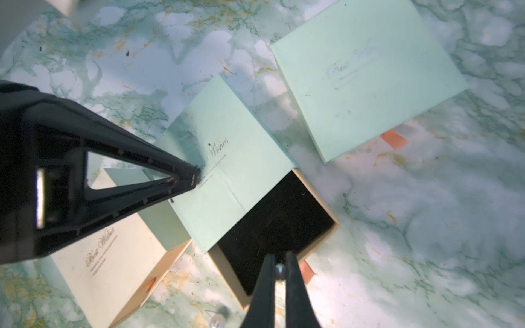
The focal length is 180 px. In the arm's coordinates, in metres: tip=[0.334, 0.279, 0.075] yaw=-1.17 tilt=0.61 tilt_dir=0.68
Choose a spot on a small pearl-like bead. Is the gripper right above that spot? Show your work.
Small pearl-like bead: pixel (279, 268)
Spot straight below the gripper: (283, 243)
Gap right in the image ≈ 0.005 m (measured in the arm's xy plane; from this camera angle, the point appears left of the landing spot)
Gap up in the image ≈ 0.003 m
Image right, in the arm's axes = (cos(yaw), sin(yaw)) = (cos(-1.17), sin(-1.17)) = (0.390, -0.921)
Image up, in the arm's axes = (-sin(yaw), cos(yaw)) = (0.921, 0.390)
Move = gap right × image right + gap up × image up = 0.005 × (0.390, -0.921) + 0.003 × (0.921, 0.390) = (0.005, -0.003) m
New position = tip + move = (0.334, 0.279) + (0.005, -0.003) = (0.339, 0.276) m
Length of the move = √(0.005² + (-0.003)²) = 0.006 m
Lined up (within 0.02 m)? 0.006 < 0.02, so yes
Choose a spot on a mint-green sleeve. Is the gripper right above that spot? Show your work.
Mint-green sleeve: pixel (227, 158)
Spot straight below the gripper: (283, 243)
Gap right in the image ≈ -0.040 m
Gap up in the image ≈ 0.057 m
Image right, in the arm's axes = (cos(yaw), sin(yaw)) = (cos(-1.17), sin(-1.17)) = (0.390, -0.921)
Image up, in the arm's axes = (-sin(yaw), cos(yaw)) = (0.921, 0.390)
Move = gap right × image right + gap up × image up = -0.040 × (0.390, -0.921) + 0.057 × (0.921, 0.390) = (0.037, 0.059) m
New position = tip + move = (0.334, 0.279) + (0.037, 0.059) = (0.371, 0.338) m
Length of the move = √(0.037² + 0.059²) = 0.070 m
Lined up (within 0.02 m)? 0.070 ≥ 0.02, so no
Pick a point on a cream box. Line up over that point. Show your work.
Cream box: pixel (114, 261)
Spot straight below the gripper: (283, 243)
Gap right in the image ≈ -0.141 m
Gap up in the image ≈ -0.021 m
Image right, in the arm's axes = (cos(yaw), sin(yaw)) = (cos(-1.17), sin(-1.17)) = (0.390, -0.921)
Image up, in the arm's axes = (-sin(yaw), cos(yaw)) = (0.921, 0.390)
Move = gap right × image right + gap up × image up = -0.141 × (0.390, -0.921) + (-0.021) × (0.921, 0.390) = (-0.074, 0.122) m
New position = tip + move = (0.334, 0.279) + (-0.074, 0.122) = (0.260, 0.401) m
Length of the move = √((-0.074)² + 0.122²) = 0.143 m
Lined up already (within 0.02 m)? 0.143 ≥ 0.02, so no
